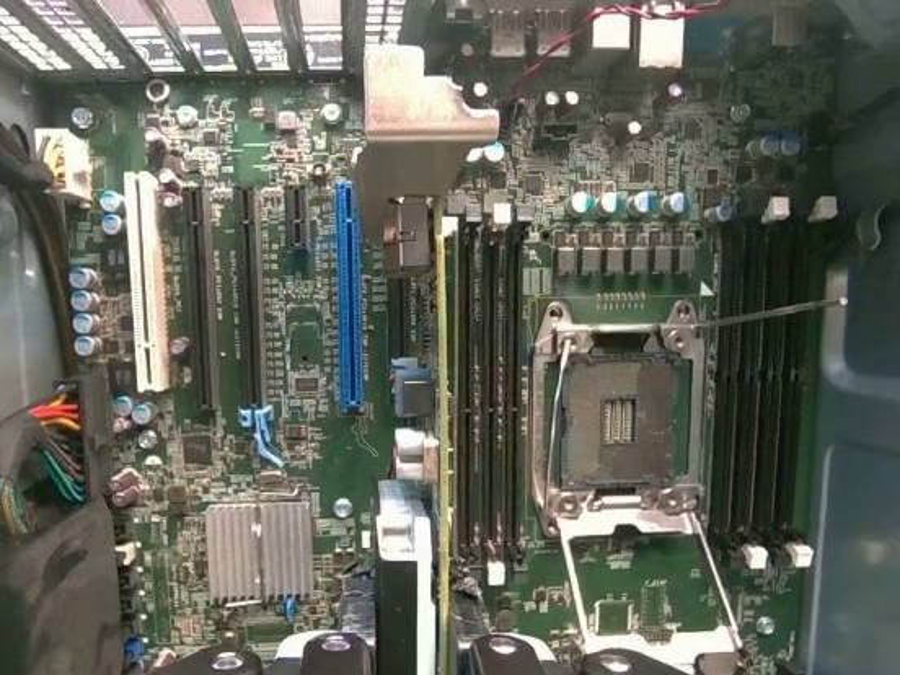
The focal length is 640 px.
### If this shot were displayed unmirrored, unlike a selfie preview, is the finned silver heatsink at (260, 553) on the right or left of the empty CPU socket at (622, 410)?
left

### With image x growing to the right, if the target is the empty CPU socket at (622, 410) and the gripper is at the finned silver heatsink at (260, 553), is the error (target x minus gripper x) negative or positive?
positive

